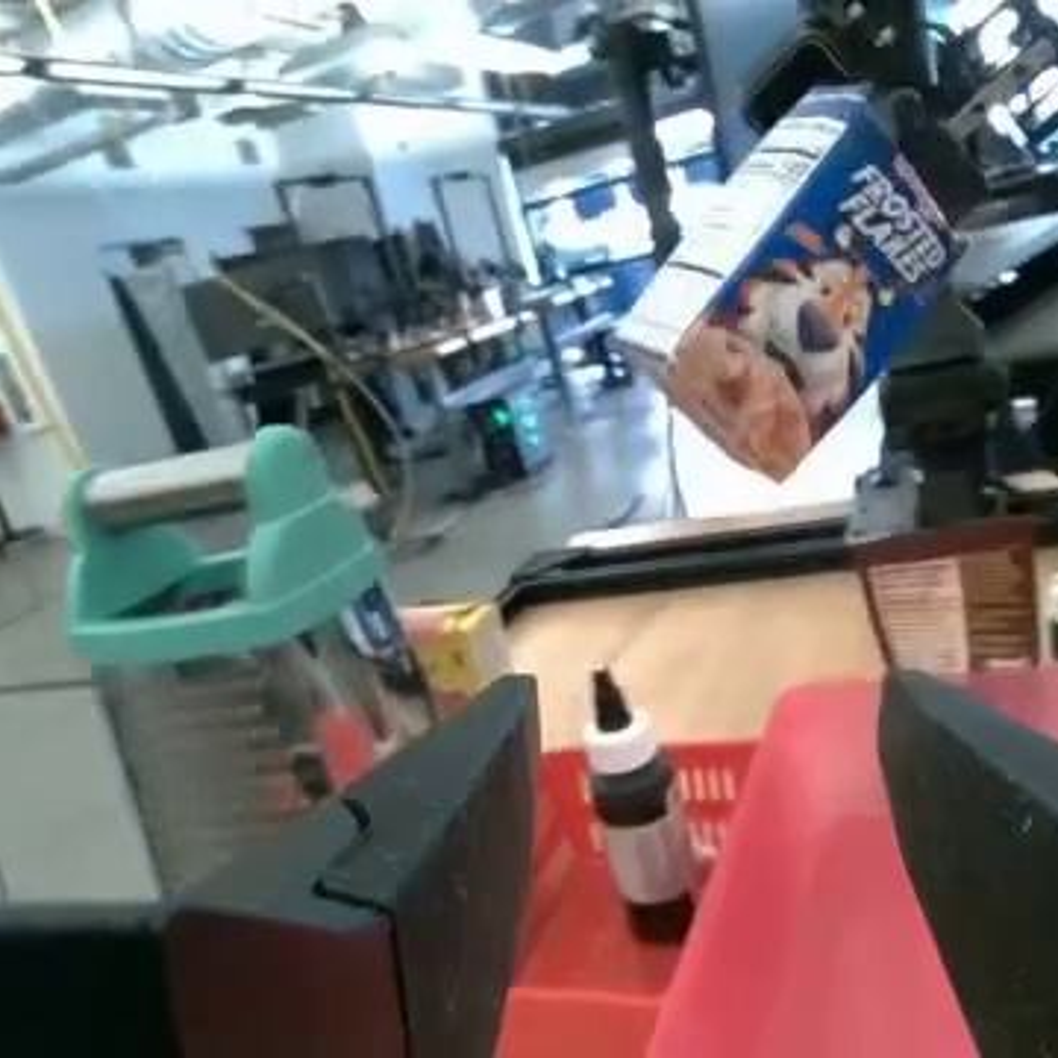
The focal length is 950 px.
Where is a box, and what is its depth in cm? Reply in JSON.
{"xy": [800, 236], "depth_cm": 32.2}
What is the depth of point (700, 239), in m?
0.333
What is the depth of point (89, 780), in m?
2.859
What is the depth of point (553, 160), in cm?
518.3
